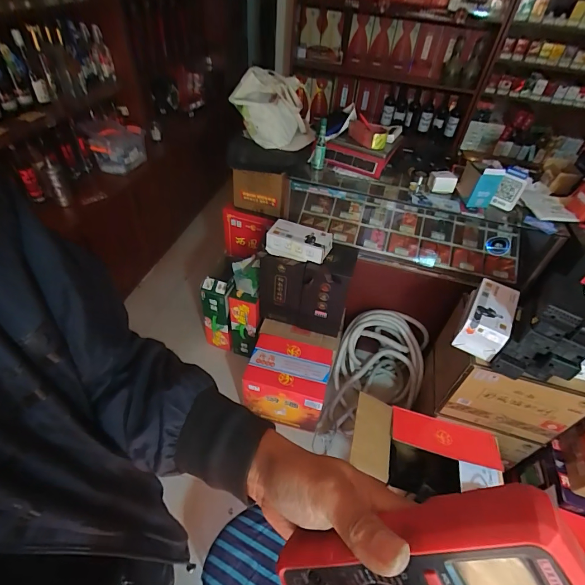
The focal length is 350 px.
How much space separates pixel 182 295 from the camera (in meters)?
2.132

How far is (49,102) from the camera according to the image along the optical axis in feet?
4.356

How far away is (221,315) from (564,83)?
219.1 cm

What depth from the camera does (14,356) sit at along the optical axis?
20.4 centimetres

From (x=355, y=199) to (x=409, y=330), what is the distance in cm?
63.8

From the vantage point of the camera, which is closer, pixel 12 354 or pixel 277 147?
pixel 12 354

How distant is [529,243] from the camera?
138.3cm

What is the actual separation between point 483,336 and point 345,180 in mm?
804

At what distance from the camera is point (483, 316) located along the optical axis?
103.0cm

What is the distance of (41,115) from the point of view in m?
1.308

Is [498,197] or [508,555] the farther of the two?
[498,197]

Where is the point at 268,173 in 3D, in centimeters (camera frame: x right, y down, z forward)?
(-9.1, -44.6, 130.3)

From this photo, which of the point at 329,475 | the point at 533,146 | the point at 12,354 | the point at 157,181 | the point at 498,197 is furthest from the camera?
the point at 533,146

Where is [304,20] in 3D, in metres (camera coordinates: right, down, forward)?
(0.061, -1.384, 1.774)

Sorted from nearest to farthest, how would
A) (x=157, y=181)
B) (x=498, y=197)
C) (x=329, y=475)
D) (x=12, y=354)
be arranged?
(x=12, y=354)
(x=329, y=475)
(x=498, y=197)
(x=157, y=181)

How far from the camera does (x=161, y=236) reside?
1.990 m

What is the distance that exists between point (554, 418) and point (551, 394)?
0.439ft

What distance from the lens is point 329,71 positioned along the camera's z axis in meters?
2.031

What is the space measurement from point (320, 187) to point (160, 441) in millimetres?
1121

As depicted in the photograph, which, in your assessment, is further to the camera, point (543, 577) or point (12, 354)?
point (12, 354)

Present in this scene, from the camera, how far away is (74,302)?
248 mm

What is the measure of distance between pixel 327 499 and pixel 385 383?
61.09 inches

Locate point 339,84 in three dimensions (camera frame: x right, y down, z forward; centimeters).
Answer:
(28.3, -126.4, 211.6)
